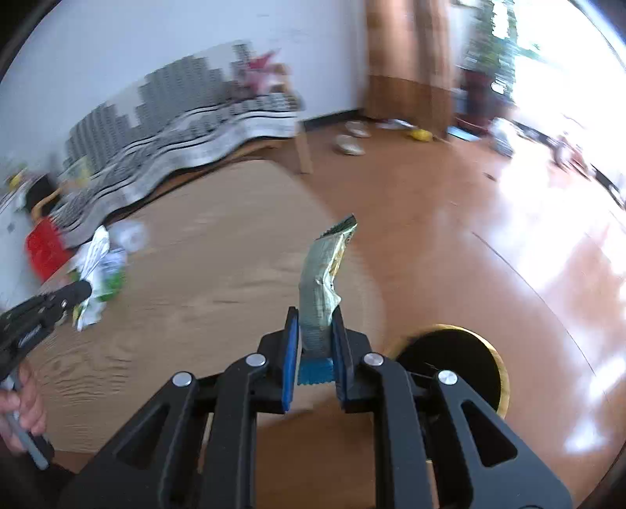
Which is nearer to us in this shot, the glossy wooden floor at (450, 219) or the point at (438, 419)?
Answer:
the point at (438, 419)
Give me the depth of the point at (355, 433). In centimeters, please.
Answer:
~46.2 cm
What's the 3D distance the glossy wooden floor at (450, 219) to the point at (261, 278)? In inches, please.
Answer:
~35.8 in
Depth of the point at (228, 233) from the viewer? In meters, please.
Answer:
~0.335 m
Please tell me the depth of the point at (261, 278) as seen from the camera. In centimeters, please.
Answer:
~27.0 cm
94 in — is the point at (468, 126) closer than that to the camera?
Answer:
yes
